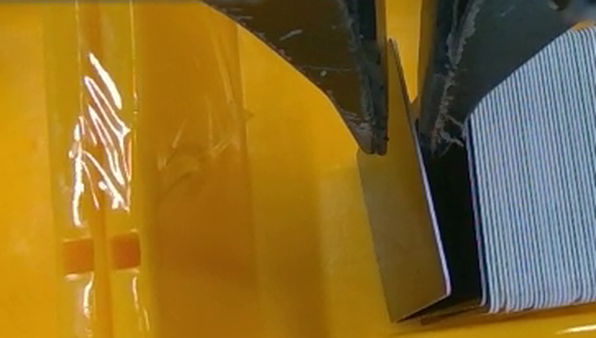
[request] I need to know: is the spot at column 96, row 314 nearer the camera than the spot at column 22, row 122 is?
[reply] Yes.
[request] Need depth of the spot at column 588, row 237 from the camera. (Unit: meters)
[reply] The image puts the spot at column 588, row 237 at a depth of 0.126 meters.
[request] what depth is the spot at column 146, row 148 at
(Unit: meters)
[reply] The estimated depth of the spot at column 146, row 148 from the camera is 0.163 meters.
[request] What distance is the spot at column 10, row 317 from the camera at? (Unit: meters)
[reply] Along the camera's viewing axis, the spot at column 10, row 317 is 0.240 meters out.
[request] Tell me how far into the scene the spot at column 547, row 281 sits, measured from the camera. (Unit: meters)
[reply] The camera's distance to the spot at column 547, row 281 comes out to 0.126 meters.
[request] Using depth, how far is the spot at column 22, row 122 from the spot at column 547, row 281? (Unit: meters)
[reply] The straight-line distance between the spot at column 22, row 122 and the spot at column 547, row 281 is 0.194 meters.
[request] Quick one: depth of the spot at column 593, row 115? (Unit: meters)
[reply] The estimated depth of the spot at column 593, row 115 from the camera is 0.131 meters.
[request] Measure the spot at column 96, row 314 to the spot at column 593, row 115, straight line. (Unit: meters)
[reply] The 3D distance between the spot at column 96, row 314 and the spot at column 593, row 115 comes to 0.108 meters.
